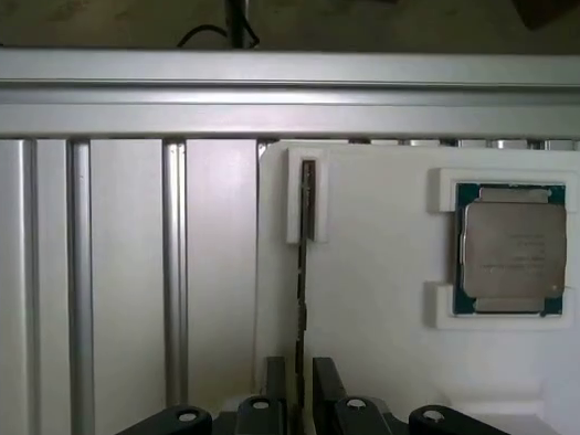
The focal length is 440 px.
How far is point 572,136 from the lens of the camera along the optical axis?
0.200 meters

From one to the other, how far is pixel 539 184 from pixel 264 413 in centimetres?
14.5

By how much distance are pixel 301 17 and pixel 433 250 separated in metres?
0.995

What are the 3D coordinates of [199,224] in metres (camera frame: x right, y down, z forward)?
(-0.039, 0.003, 0.183)

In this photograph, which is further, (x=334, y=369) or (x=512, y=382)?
(x=512, y=382)

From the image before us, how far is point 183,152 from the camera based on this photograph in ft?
0.599

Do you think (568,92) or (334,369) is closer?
(334,369)

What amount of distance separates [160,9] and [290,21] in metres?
0.310

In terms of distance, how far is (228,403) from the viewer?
184mm

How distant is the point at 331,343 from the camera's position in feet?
0.595

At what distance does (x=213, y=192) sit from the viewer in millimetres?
184

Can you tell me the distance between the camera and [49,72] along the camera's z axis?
174 mm

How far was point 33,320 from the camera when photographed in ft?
0.581

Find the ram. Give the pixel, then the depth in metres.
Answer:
[303,282], 0.172 metres

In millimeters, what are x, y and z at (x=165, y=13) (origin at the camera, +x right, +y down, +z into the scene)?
(-297, -485, 1004)

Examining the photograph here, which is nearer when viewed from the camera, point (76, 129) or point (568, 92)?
point (76, 129)

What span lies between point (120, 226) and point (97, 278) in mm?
24

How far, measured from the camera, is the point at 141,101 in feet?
0.593
